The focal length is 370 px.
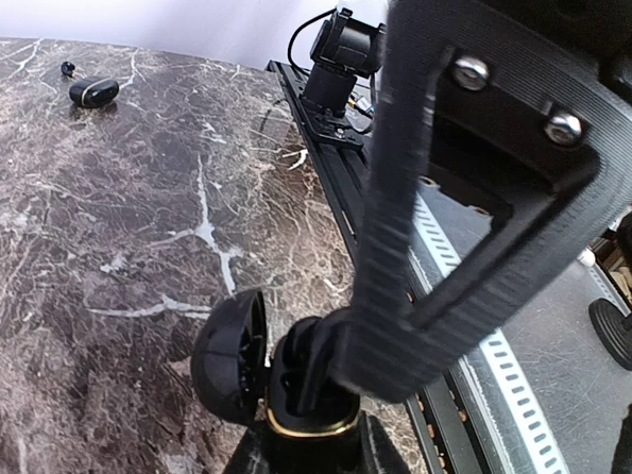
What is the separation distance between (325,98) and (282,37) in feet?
0.815

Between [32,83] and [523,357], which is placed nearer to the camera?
[523,357]

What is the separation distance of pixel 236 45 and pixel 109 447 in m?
0.644

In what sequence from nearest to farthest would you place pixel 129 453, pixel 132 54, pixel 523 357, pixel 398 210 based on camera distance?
pixel 398 210
pixel 129 453
pixel 523 357
pixel 132 54

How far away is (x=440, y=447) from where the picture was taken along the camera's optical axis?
0.189m

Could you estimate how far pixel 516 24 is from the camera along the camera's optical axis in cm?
5.2

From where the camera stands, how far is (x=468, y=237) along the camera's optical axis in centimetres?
38.0

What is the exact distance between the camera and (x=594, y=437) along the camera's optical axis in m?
0.220

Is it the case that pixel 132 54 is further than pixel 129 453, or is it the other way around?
pixel 132 54

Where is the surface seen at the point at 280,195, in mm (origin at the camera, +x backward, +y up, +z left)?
(-312, 36, 30)

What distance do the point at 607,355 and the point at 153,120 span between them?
1.867ft

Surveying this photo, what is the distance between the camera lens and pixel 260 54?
2.031ft

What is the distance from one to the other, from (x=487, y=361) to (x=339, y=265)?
138 millimetres

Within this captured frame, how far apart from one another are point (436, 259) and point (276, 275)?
0.518 ft

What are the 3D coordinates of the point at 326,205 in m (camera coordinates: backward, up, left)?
(-0.325, 0.028, -0.009)

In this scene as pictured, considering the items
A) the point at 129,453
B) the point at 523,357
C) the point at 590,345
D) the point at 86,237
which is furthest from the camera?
the point at 590,345

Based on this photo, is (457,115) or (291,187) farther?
(291,187)

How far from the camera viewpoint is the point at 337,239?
29.5 cm

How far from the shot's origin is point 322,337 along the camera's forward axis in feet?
0.263

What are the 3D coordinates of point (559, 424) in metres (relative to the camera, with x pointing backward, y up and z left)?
(-0.221, -0.150, -0.197)

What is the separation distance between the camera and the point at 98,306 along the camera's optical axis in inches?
6.80

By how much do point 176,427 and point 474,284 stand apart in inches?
5.87

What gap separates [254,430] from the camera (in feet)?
0.266
